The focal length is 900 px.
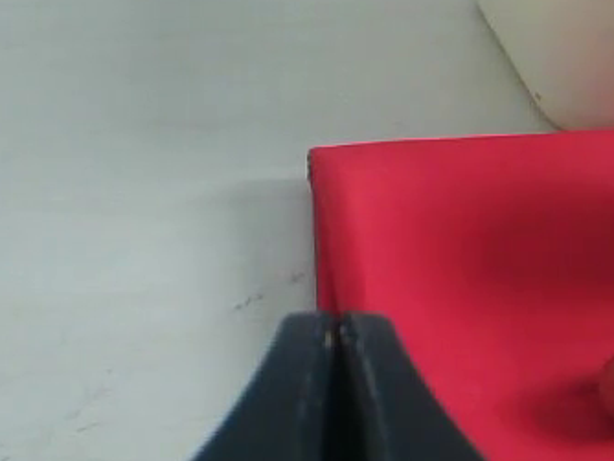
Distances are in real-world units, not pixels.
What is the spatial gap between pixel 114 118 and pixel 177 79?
0.170 ft

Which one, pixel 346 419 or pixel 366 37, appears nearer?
pixel 346 419

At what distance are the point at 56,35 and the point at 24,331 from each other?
0.275 meters

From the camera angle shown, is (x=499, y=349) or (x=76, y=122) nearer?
(x=499, y=349)

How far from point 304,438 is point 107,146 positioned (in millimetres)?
429

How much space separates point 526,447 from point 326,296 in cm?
11.1

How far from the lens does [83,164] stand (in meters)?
0.485

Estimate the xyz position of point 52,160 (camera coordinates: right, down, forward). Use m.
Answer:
(-0.136, -0.038, 0.487)

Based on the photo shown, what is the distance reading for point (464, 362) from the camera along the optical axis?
35.1 centimetres

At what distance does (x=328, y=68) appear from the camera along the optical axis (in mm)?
554

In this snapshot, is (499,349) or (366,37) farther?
(366,37)

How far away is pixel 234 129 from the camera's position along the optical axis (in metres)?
0.505

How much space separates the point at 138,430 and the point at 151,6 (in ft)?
1.207

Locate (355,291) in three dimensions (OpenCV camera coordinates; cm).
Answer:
(2.0, 2.5, 37.7)

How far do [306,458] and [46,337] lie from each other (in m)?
0.324

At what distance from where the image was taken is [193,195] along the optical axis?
0.461m

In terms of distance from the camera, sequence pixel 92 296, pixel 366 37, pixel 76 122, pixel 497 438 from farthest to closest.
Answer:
pixel 366 37
pixel 76 122
pixel 92 296
pixel 497 438

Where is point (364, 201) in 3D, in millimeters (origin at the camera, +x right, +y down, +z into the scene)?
(27, -14, 424)

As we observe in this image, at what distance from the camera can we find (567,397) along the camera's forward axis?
0.336 meters

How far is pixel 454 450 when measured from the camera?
0.085m

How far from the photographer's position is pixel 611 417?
1.076 ft

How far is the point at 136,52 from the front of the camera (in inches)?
22.79

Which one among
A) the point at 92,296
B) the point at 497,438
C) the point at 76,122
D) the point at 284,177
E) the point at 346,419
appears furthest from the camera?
the point at 76,122
